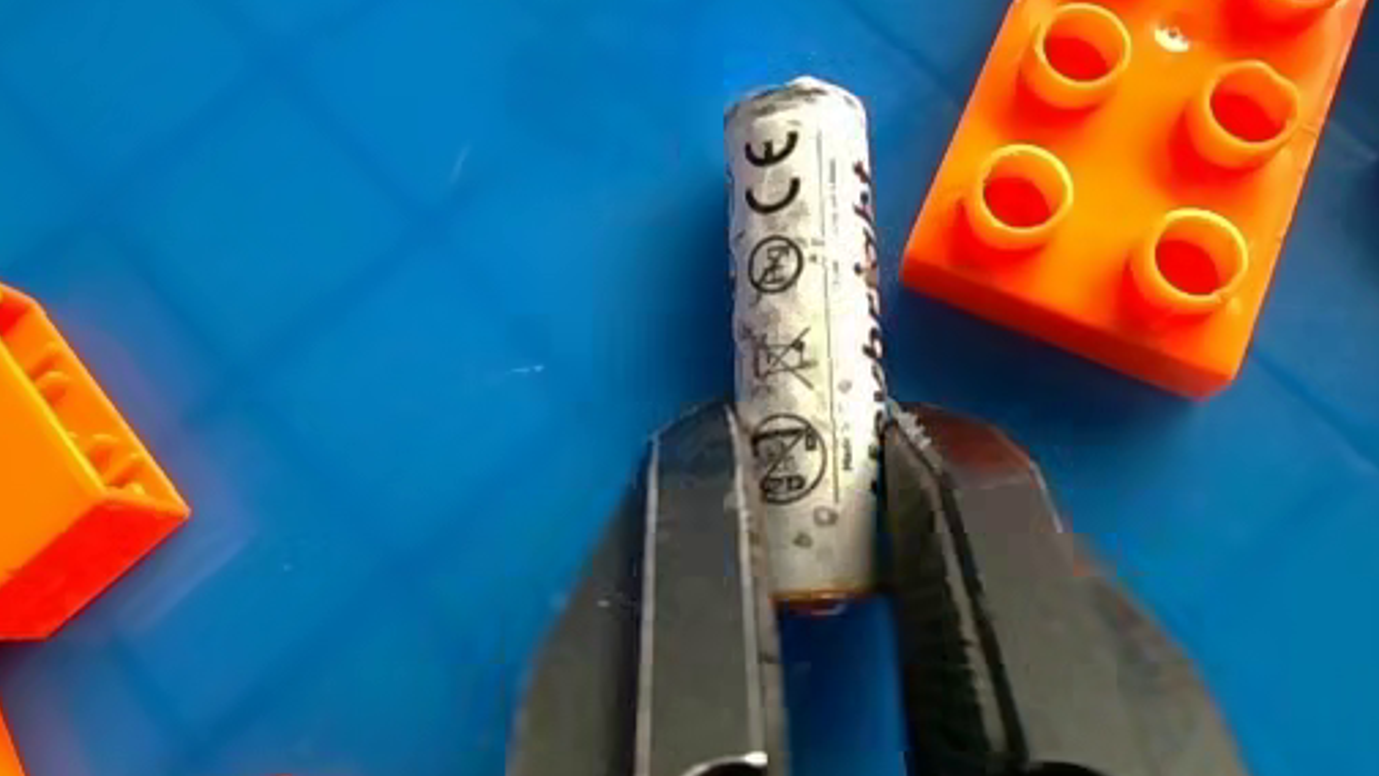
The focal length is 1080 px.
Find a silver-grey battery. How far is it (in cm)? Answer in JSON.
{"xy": [809, 378], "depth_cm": 9.0}
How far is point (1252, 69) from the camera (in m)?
0.098
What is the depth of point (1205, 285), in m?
0.096
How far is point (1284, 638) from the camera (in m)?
0.100
